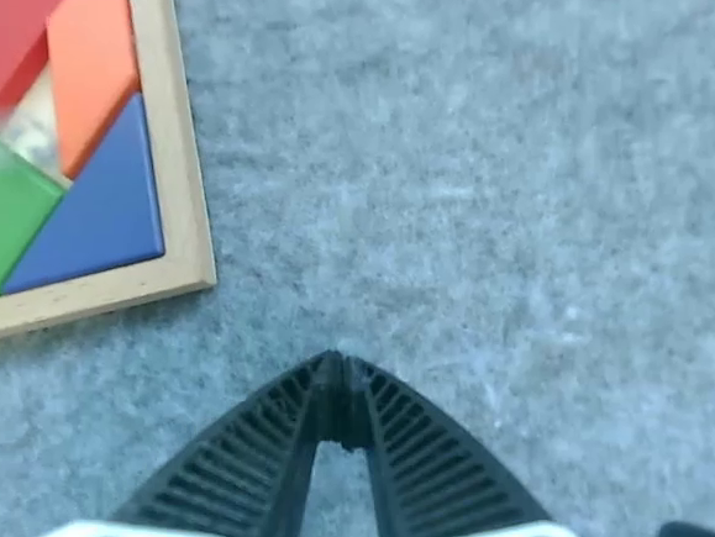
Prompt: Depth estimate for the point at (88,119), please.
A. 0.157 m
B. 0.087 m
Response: A.

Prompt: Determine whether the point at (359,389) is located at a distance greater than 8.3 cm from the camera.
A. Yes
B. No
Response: A.

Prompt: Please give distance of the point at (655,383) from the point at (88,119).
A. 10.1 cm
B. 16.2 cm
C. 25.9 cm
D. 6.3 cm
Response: B.

